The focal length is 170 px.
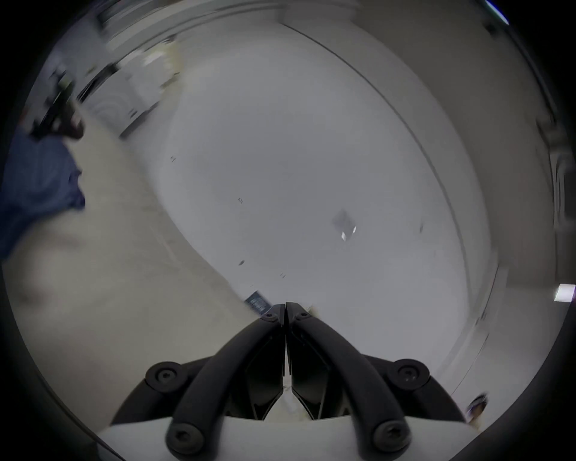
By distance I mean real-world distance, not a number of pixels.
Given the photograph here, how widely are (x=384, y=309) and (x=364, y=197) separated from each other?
114.6 centimetres

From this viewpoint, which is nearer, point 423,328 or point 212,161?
point 212,161

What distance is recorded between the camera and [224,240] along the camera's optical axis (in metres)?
1.140

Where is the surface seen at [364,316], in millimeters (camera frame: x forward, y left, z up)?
(1391, -724, -815)

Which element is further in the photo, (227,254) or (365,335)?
(365,335)

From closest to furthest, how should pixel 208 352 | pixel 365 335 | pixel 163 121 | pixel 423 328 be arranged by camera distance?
pixel 208 352 < pixel 163 121 < pixel 365 335 < pixel 423 328

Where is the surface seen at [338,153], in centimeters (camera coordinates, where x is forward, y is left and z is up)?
(134.4, -43.3, 66.9)

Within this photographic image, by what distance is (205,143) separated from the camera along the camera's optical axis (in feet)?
3.637

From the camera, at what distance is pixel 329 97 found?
1.336 m

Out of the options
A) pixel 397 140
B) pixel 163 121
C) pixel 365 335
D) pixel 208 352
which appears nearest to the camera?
pixel 208 352

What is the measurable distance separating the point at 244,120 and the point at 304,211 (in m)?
0.895

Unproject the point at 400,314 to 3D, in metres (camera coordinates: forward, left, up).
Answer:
(1.512, -1.275, -0.947)

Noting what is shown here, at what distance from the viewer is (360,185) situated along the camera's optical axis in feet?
4.564

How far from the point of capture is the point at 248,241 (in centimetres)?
118.0

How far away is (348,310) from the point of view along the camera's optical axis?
1.353 m

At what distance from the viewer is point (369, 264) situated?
1.404 metres

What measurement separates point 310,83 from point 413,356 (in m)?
3.769

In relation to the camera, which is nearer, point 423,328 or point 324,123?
point 324,123

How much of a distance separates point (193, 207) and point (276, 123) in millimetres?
935

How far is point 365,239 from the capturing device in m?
1.396

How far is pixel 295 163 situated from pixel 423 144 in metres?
1.866

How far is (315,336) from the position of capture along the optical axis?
0.221 feet

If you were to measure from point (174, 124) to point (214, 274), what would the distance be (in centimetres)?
127.7
